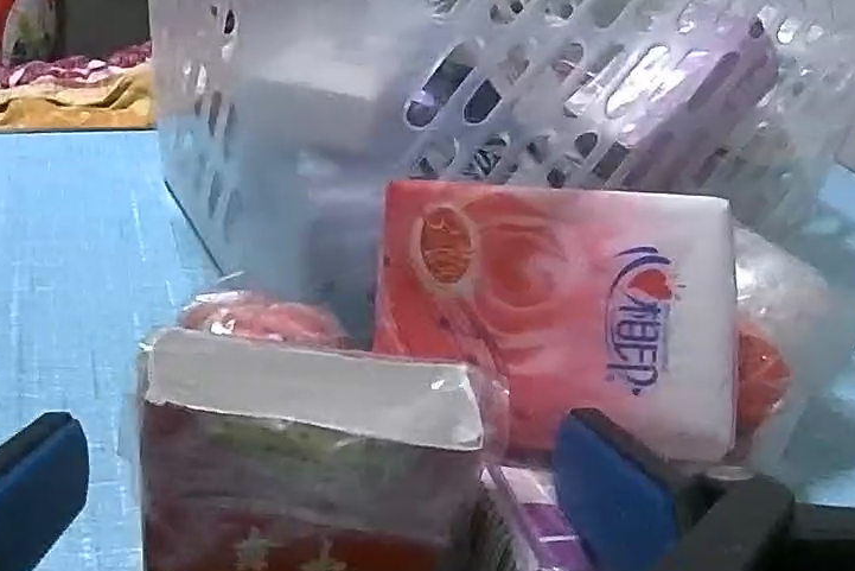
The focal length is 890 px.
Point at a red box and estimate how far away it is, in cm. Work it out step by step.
Location: (306, 482)
Edges: (136, 438), (468, 509)
Apparent span = sqrt((468 - 136)**2 + (509 - 438)**2) = 340 px
True span ~ 5.8 cm
Depth = focal length * true span / apparent span = 890 * 5.8 / 340 = 15.2 cm
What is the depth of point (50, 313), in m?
0.245
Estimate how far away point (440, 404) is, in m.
0.148
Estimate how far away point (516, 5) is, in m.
0.203
